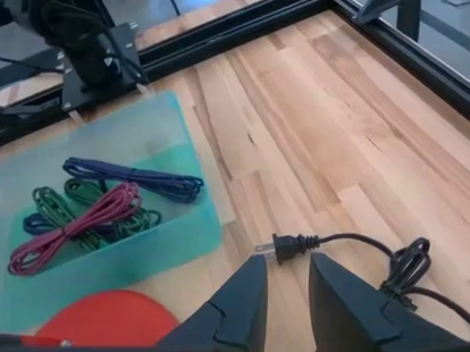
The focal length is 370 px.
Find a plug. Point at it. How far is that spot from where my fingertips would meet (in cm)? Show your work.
Where the fingertips would meet: at (289, 269), depth ≈ 10.9 cm
Plug: at (287, 245), depth ≈ 30.4 cm
Forward = object depth - fingertip depth = 30.4 - 10.9 = 19.5 cm
Right of the fingertips ≈ 1.8 cm
Down from the fingertips ≈ 1.4 cm
Distance = √(forward² + right² + down²) = √(19.5² + 1.8² + 1.4²) = 19.6 cm
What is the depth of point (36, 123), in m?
0.54
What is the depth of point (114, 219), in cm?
33.8
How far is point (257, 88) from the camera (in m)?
0.48
